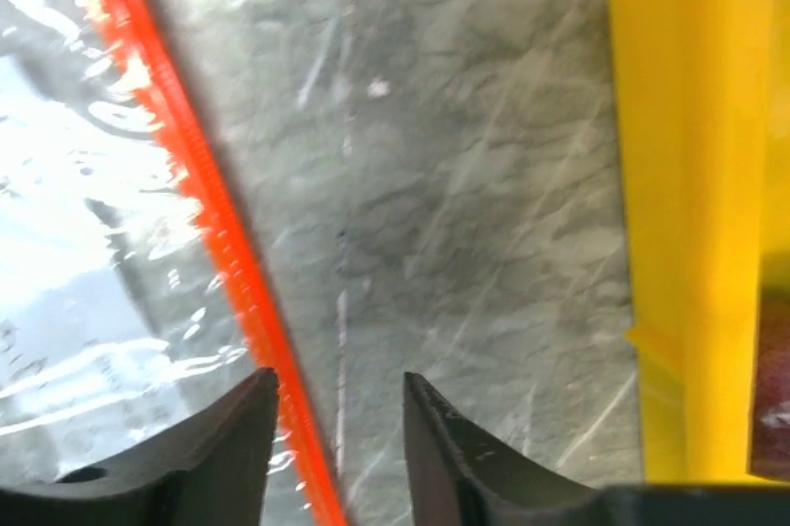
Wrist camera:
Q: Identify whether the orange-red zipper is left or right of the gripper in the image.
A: left
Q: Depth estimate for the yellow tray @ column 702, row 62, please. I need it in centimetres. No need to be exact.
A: 10 cm
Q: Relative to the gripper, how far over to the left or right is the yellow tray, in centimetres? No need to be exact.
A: right 7 cm
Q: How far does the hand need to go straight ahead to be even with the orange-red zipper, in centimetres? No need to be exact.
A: 6 cm
